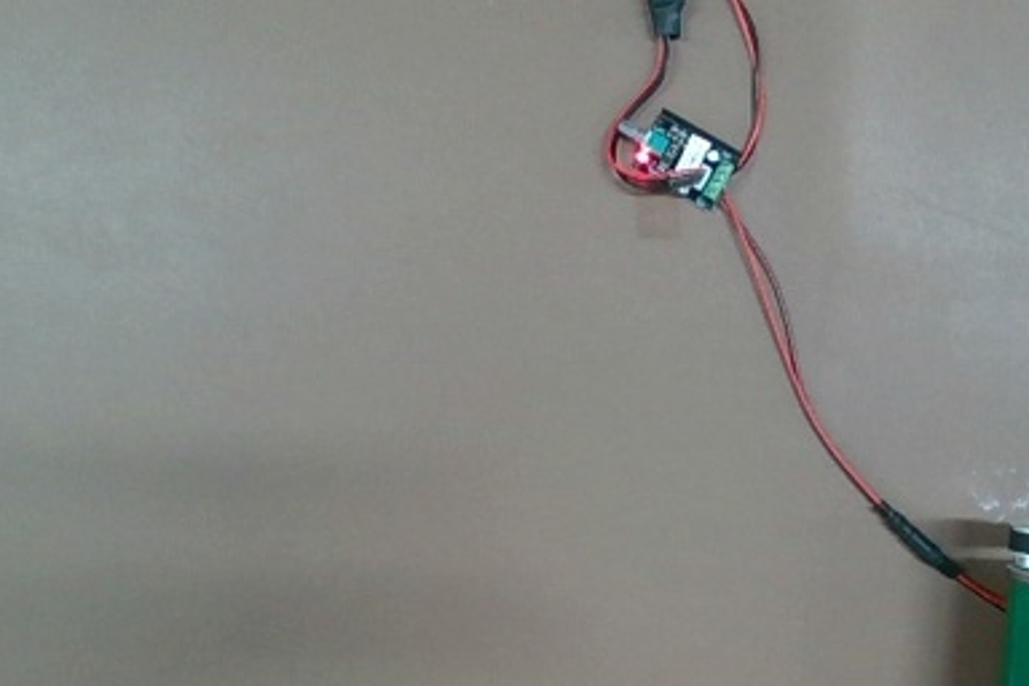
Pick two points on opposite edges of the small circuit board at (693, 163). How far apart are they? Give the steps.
Actual span ≈ 5.0 cm
Opposite edges: (645, 136), (727, 182)
Apparent span = √((727 − 645)² + (182 − 136)²) = 94 px
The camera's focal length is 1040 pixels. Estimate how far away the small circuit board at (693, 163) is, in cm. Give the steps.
Distance = focal length × actual span / apparent span = 1040 × 5.0 / 94 = 55.3 cm
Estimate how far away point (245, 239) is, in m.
0.566
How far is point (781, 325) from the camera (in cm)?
57.0
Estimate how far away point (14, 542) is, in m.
0.585
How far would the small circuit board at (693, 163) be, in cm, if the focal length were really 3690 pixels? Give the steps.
Distance = focal length × actual span / apparent span = 3690 × 5.0 / 94 = 196.3 cm
